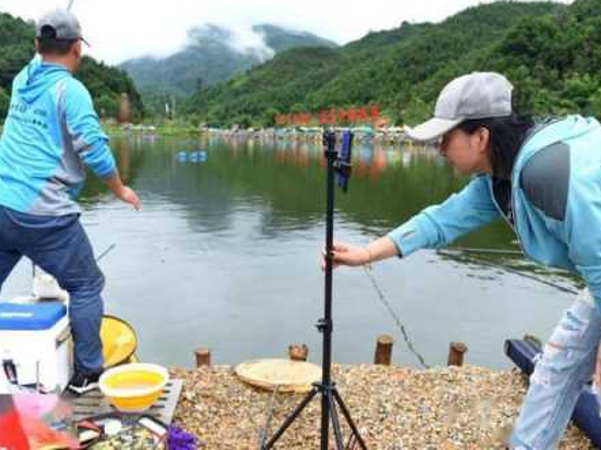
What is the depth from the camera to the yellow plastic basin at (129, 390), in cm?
284.1
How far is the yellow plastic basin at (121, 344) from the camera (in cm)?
357.6
